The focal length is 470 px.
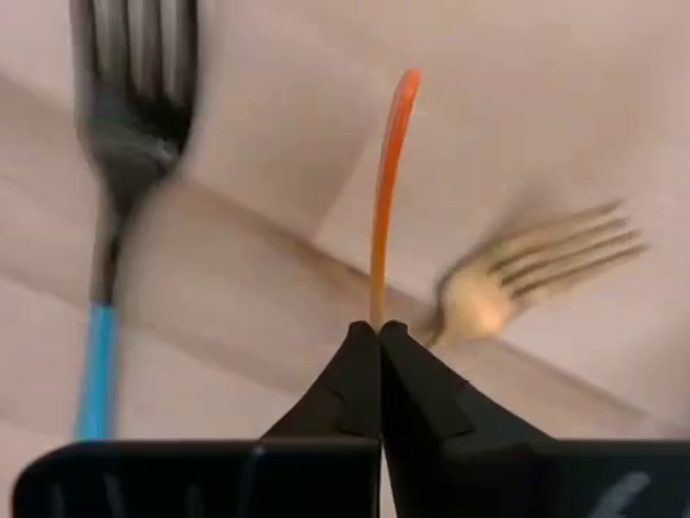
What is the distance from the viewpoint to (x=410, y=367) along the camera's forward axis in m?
0.08

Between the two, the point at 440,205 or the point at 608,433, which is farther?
the point at 608,433

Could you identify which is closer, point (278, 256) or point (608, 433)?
point (278, 256)

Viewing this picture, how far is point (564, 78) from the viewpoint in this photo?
0.11 metres

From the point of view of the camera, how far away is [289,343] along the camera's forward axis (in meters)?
0.13

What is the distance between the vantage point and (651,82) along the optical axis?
0.11 metres

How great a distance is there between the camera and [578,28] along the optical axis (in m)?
0.10

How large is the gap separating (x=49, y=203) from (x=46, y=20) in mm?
40

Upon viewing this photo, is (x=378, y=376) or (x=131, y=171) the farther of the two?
(x=131, y=171)

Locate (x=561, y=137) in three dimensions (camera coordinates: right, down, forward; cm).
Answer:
(5.2, -2.9, 11.2)

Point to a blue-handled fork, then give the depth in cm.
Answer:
(112, 216), 11.2 cm

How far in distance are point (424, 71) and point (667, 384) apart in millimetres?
117

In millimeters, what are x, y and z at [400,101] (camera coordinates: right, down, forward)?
(12, -36, 106)

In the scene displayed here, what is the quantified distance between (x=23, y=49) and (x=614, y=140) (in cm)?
13.6

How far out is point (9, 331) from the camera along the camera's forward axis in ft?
0.40

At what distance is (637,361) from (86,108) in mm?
160

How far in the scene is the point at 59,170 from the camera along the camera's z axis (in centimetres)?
10.8

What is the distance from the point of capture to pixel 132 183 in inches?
4.32
